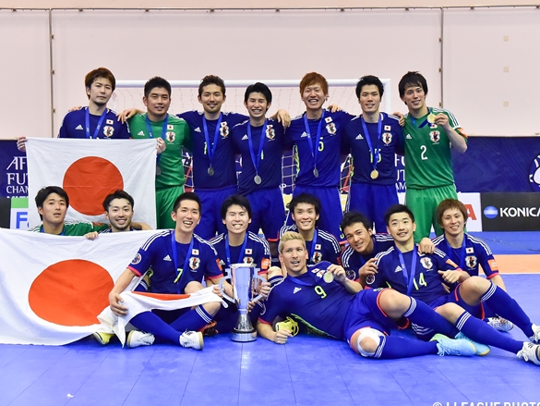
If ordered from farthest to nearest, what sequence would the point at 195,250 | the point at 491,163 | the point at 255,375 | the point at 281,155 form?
the point at 491,163 → the point at 281,155 → the point at 195,250 → the point at 255,375

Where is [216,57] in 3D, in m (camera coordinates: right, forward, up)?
(-1.24, 12.46, 3.36)

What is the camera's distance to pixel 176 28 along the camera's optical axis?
12370 mm

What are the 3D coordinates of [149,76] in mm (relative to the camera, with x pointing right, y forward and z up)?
(-2803, 12430, 2932)

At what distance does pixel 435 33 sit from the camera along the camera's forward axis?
12493mm

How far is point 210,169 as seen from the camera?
17.9 feet

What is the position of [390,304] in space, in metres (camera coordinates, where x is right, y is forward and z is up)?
(0.87, 3.91, -0.73)

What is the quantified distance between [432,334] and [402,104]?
9259 millimetres

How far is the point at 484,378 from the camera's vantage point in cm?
333

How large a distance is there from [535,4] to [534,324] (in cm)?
1093

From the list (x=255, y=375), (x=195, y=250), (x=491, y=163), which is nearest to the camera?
(x=255, y=375)

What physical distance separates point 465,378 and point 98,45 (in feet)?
37.3

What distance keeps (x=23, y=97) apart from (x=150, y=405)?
11.3 m

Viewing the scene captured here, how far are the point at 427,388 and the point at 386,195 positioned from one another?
96.5 inches

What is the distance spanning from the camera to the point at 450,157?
5.39 meters

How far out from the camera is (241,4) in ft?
40.8

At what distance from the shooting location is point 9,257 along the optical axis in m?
4.59

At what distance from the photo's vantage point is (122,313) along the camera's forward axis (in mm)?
4122

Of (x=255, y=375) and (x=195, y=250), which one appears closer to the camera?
(x=255, y=375)

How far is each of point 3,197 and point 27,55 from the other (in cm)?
350

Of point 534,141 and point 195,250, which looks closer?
point 195,250

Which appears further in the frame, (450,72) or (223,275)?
(450,72)

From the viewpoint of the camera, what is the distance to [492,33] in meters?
12.6
